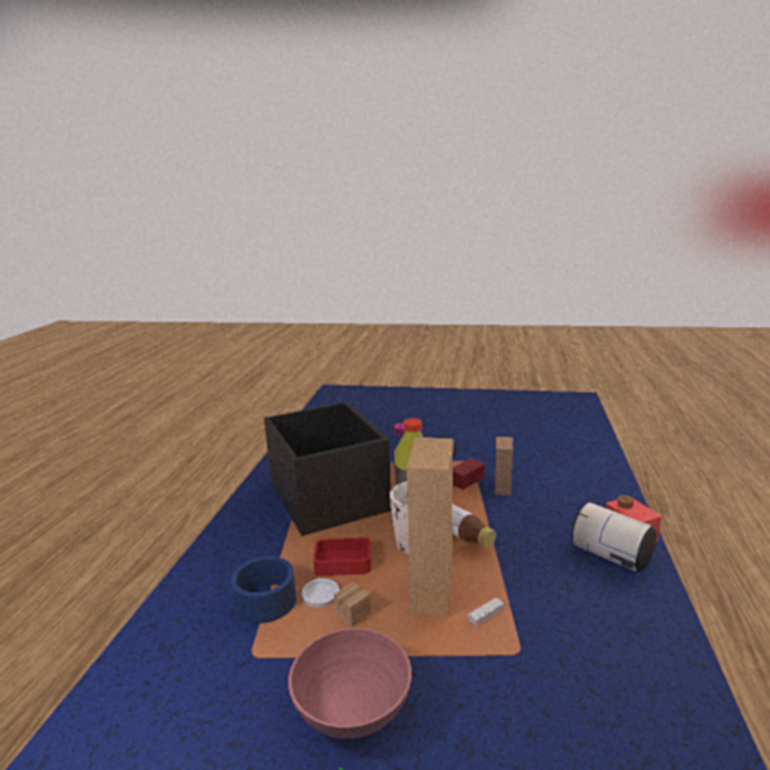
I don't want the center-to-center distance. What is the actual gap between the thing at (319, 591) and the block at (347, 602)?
2.1 cm
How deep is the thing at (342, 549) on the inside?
2.2 cm
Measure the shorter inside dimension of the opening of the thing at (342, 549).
5.6 cm
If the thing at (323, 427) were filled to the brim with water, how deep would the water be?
14.0 cm
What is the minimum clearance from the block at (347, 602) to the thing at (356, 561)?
6.3 cm
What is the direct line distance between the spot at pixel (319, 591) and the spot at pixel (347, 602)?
8.8 cm
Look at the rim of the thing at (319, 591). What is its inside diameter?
4.9 cm
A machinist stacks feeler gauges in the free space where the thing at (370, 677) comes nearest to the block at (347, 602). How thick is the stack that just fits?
5.6 cm
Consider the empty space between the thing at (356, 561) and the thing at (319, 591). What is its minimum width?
1.7 cm
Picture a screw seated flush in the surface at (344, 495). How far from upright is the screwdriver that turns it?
90°
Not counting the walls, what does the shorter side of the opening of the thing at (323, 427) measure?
15.9 cm
